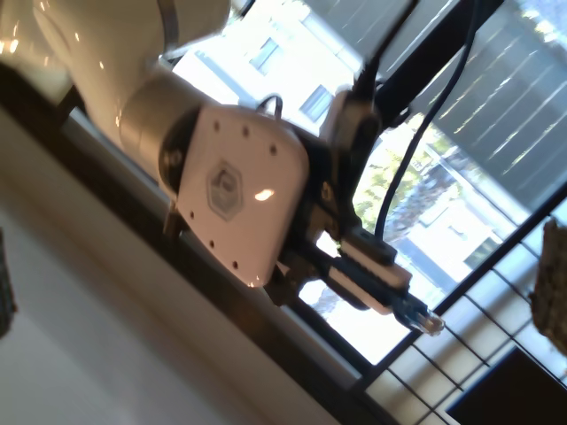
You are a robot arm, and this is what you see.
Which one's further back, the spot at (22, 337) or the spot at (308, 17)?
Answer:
In terms of distance to the camera, between the spot at (22, 337) and the spot at (308, 17) the larger belongs to the spot at (308, 17).
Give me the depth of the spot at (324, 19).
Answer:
The z-distance from the camera to the spot at (324, 19) is 2.89 m.
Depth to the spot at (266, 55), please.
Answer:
In camera coordinates, the spot at (266, 55) has a depth of 3.01 m.
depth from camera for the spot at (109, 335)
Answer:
The range from the camera to the spot at (109, 335) is 2.44 m.
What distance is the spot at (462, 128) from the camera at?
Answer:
Along the camera's viewing axis, the spot at (462, 128) is 2.95 m out.
